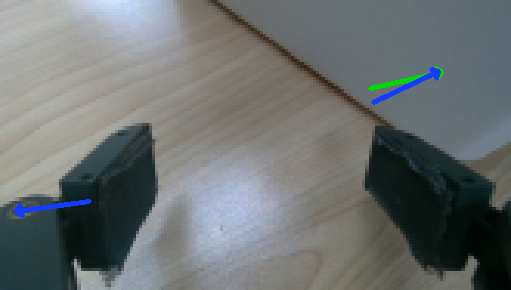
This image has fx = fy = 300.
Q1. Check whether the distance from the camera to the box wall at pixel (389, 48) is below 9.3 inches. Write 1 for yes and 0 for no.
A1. 1

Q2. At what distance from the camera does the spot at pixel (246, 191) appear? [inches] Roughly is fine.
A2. Approximately 5 inches.

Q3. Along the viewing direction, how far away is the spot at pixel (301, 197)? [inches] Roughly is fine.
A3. Approximately 5 inches.

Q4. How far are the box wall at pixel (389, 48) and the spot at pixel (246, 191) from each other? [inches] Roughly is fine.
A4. Approximately 3 inches.

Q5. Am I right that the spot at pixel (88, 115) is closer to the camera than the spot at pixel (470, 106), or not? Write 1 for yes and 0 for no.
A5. 0

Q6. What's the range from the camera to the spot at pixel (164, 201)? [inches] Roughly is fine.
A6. Approximately 5 inches.

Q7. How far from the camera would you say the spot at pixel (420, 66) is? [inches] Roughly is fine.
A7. Approximately 4 inches.

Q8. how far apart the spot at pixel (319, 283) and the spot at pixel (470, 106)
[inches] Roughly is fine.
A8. Approximately 3 inches.

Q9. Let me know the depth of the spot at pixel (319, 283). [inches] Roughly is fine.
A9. Approximately 4 inches.

